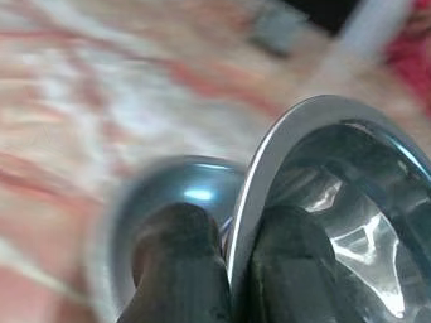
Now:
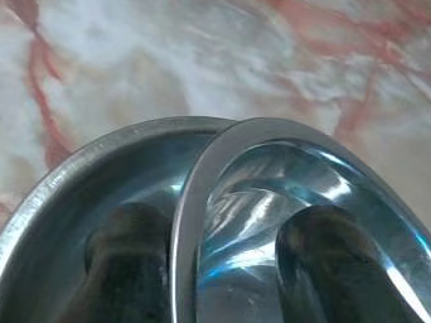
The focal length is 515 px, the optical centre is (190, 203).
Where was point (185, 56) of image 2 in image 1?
[200, 135]
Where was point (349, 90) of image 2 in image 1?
hidden
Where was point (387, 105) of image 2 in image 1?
hidden
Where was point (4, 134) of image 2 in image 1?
[94, 168]
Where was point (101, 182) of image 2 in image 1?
[157, 183]
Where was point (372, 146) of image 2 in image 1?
hidden
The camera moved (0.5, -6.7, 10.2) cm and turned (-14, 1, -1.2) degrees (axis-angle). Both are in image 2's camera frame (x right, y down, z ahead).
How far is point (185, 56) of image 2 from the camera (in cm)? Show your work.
Same point in image 1: (200, 135)
Lens distortion: small
Without the rotation = (200, 135) rotated by (14, -1, 1.2) degrees = (194, 0)
Parallax in y = 0 - 56 = -56 px
Pixels from centre = 0 - 203 = -203 px
Depth = (focal length * move down - pixels from centre * move ahead) / parallax = (515 * (-6.7) - (-203) * 10.2) / (-56) = (-3450.5 - (-2070.6)) / (-56) = -1379.9 / (-56) = 24.6 cm
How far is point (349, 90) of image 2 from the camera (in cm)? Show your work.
Same point in image 1: hidden, so can't triangulate
Depth ~ 32.7 cm
